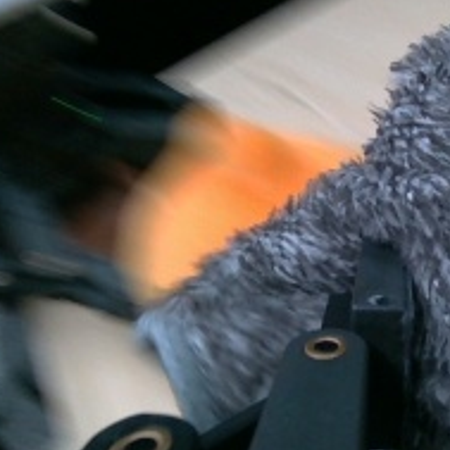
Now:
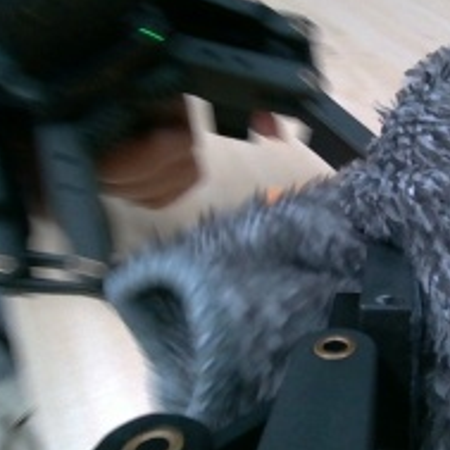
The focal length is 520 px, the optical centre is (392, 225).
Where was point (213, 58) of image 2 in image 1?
[116, 118]
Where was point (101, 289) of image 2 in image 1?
moved
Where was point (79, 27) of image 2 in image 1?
[9, 119]
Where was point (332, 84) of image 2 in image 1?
[287, 118]
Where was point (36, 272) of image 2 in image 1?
moved
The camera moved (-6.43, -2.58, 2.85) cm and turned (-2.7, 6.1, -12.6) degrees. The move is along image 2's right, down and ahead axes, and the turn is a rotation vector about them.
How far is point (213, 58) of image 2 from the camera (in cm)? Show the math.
Match in image 1: (116, 118)
Lens distortion: small
With the camera's turn undone = (116, 118) rotated by (2.7, -6.1, 12.6) degrees = (72, 16)
Disparity in x = 72 − 213 = -141 px
Pixels from centre = 72 − 392 = -320 px
Depth = (focal length × move right − pixels from centre × move ahead) / disparity = (520 × (-6.43) − (-320) × 2.85) / (-141) = (-3343.6 − (-912)) / (-141) = -2431.6 / (-141) = 17.2 cm
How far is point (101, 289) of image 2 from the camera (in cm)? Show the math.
Match in image 1: it moved, so can't triangulate
Depth by eye ≈ 14.5 cm
